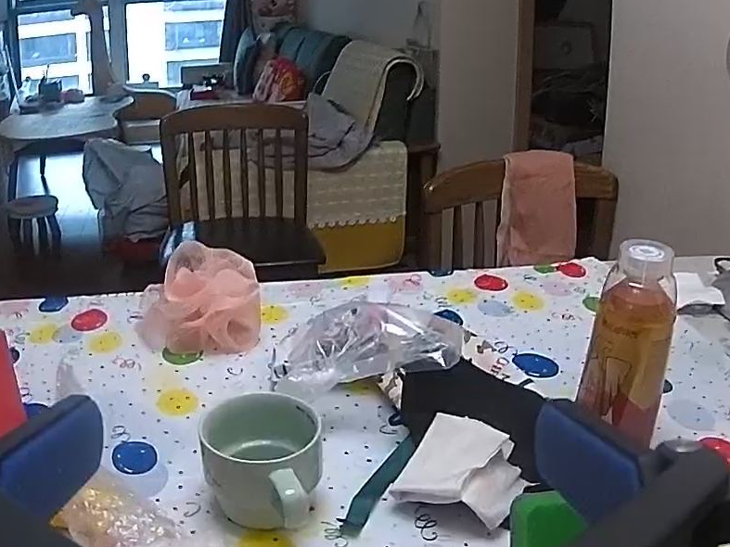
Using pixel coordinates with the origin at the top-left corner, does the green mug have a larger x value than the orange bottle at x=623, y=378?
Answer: No
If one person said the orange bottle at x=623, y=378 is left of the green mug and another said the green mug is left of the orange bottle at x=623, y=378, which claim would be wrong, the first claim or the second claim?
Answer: The first claim
